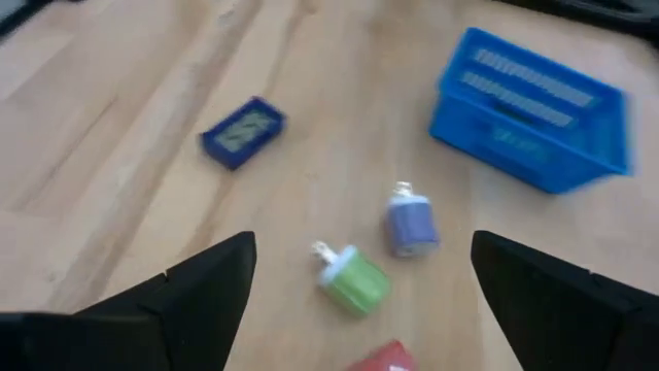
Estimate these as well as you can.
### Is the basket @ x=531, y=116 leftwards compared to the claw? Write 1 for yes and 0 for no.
0

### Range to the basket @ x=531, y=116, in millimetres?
333 mm

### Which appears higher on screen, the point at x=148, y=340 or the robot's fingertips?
the robot's fingertips

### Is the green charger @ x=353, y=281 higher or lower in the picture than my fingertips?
lower

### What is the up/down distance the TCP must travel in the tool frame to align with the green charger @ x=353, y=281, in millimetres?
down 60 mm

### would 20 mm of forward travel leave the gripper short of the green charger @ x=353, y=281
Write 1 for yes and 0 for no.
1

